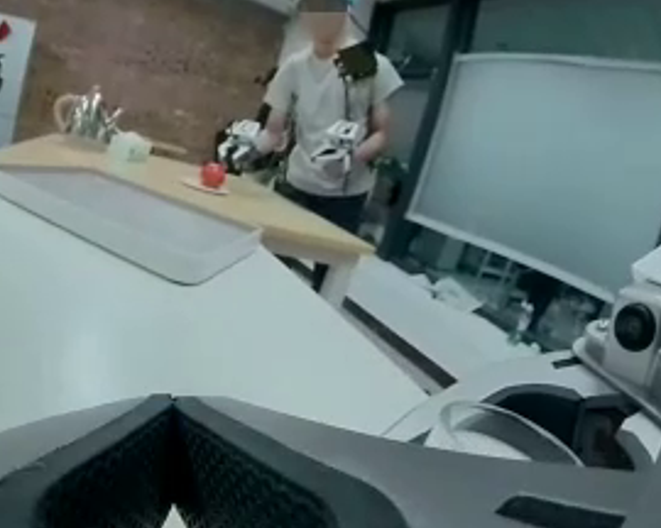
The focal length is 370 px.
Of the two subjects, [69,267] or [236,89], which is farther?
[236,89]

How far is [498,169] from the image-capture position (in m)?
2.501

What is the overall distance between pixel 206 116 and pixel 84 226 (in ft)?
12.328

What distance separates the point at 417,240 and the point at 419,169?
52.3 centimetres

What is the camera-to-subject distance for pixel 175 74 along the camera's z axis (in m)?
3.232

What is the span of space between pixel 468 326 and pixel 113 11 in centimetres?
390.2

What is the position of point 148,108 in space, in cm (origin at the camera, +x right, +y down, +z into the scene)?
(-173.3, -158.2, 319.6)

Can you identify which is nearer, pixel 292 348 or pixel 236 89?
pixel 292 348

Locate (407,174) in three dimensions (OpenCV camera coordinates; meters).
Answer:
(0.586, -0.643, 2.870)

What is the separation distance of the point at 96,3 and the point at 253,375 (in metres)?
3.902

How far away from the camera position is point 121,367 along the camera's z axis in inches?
8.17

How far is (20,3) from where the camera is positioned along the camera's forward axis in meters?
2.018

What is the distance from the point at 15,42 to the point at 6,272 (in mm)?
3097

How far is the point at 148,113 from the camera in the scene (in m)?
3.214

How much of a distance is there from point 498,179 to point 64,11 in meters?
3.839

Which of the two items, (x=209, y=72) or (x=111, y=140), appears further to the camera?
(x=209, y=72)

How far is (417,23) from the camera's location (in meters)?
2.972

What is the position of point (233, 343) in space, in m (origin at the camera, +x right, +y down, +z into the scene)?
(-0.075, 0.066, 0.297)

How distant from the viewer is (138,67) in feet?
9.753

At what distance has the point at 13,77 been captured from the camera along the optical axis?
6.241 feet

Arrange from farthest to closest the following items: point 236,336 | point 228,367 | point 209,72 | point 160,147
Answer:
point 209,72, point 160,147, point 236,336, point 228,367

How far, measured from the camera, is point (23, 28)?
5.898 feet

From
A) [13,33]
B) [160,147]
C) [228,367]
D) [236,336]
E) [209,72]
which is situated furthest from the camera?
[209,72]
